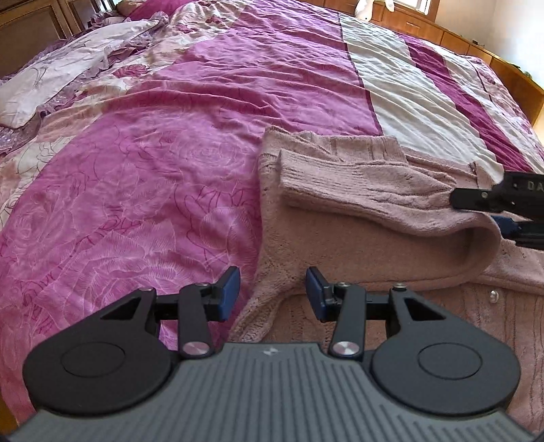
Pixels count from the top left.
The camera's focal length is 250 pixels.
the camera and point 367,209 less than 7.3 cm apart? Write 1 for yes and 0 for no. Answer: 0
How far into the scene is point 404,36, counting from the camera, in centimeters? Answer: 89.8 cm
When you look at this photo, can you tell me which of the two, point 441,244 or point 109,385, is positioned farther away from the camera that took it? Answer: Point 441,244
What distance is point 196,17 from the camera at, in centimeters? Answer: 75.6 cm
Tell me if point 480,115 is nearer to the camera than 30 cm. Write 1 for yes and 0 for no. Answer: 0
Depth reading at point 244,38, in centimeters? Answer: 63.9 cm
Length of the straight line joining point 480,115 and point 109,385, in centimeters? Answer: 86.4 cm
